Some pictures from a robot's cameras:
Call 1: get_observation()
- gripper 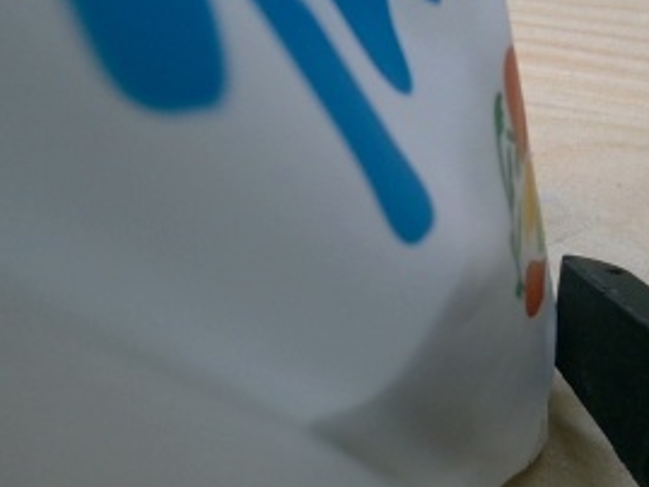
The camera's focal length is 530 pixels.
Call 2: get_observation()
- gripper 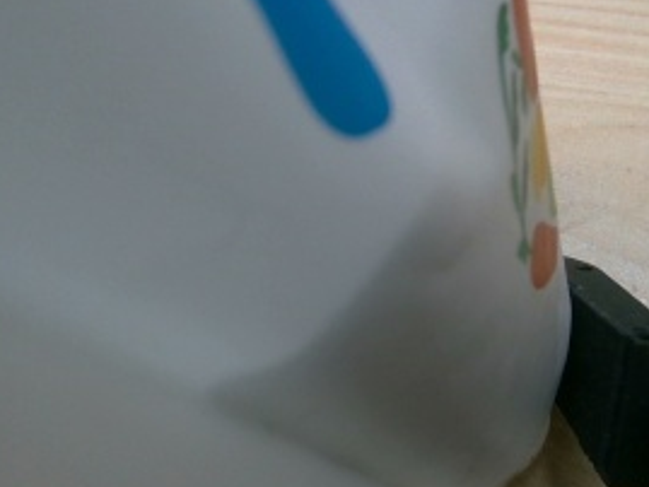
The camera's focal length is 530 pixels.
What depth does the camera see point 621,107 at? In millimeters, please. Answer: About 132 mm.
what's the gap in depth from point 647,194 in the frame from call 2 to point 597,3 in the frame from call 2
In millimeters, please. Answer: About 38 mm.
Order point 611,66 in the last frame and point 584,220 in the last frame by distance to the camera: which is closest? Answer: Point 584,220 in the last frame.
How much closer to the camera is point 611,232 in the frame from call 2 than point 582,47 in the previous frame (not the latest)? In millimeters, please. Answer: 48 mm.
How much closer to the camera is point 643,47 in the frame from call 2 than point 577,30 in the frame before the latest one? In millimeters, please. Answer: 29 mm.
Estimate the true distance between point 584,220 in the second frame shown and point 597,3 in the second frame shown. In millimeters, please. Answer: About 80 mm.
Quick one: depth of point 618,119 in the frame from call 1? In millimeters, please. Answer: About 144 mm.
